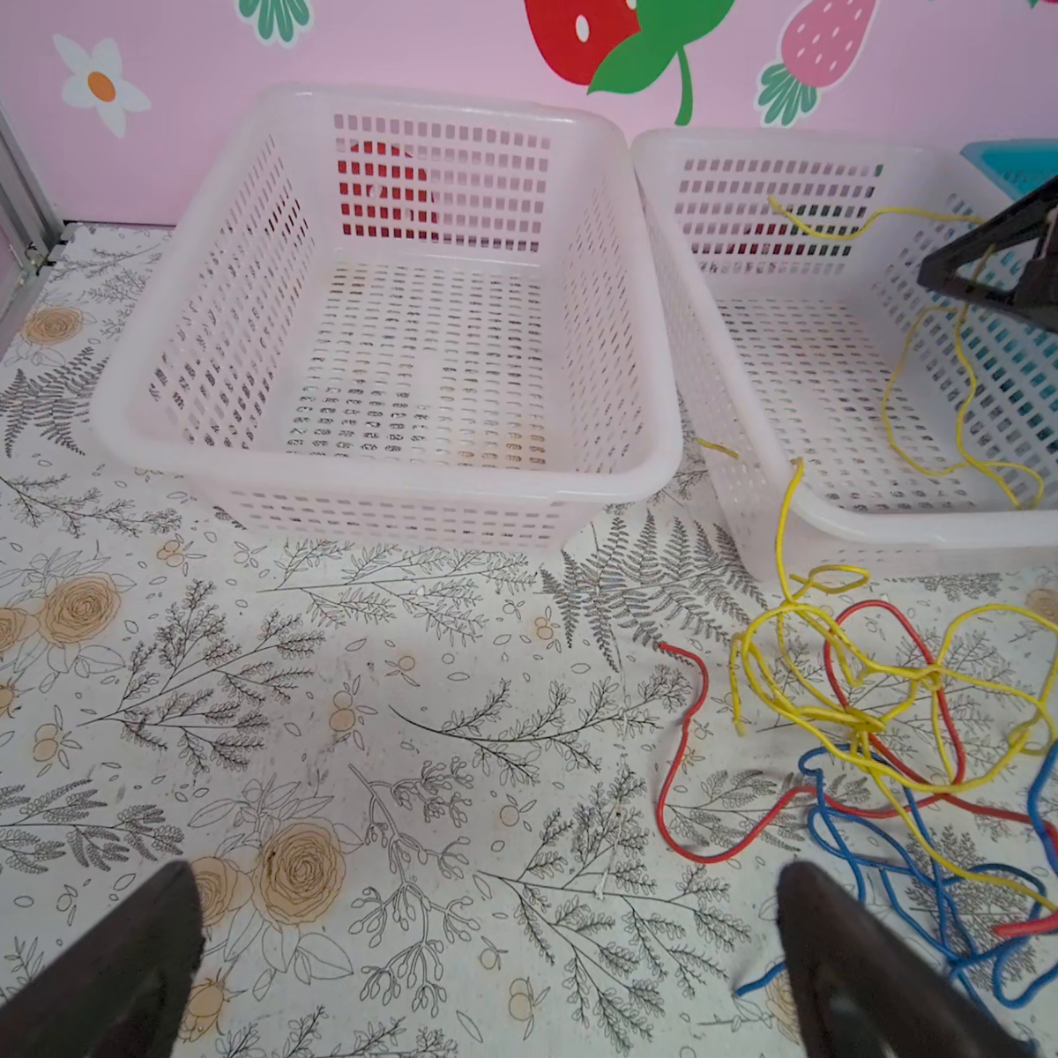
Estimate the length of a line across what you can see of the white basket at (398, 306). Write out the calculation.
True size ≈ 26.5 cm
Edge pixels: (141, 297), (664, 337)
Apparent size = √((664 - 141)² + (337 - 297)²) = 525 px
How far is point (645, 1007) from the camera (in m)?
0.246
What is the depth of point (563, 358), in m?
0.431
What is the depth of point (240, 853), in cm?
26.6
